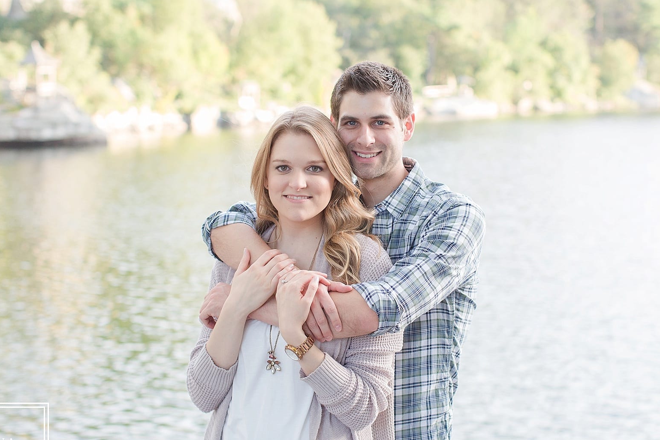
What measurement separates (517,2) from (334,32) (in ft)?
62.3

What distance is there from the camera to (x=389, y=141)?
2012mm

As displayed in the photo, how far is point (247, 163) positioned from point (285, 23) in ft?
130

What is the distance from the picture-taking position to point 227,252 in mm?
2006

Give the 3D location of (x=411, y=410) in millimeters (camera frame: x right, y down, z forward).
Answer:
(193, 450, 1980)

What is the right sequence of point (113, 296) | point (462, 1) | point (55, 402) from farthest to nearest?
point (462, 1)
point (113, 296)
point (55, 402)

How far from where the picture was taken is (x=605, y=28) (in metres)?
65.1

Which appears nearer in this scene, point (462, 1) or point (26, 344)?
point (26, 344)

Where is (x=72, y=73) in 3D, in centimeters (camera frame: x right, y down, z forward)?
(-911, -520, 3049)

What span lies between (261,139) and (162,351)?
669 centimetres

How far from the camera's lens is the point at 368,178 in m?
2.05

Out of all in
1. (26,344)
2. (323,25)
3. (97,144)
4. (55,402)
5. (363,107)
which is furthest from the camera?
(323,25)

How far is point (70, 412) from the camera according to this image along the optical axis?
7.09m

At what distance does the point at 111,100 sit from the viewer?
3085 centimetres

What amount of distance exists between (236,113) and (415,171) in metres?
32.8

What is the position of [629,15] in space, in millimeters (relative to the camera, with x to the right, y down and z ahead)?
(23043, -15763, 64012)

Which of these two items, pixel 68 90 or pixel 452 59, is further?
pixel 452 59

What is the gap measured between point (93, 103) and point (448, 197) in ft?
98.5

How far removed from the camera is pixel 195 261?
1218 centimetres

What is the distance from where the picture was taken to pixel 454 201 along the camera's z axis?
1963 millimetres

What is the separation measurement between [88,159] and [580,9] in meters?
49.2

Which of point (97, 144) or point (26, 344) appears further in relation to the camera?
point (97, 144)

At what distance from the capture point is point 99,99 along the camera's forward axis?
30.6 meters
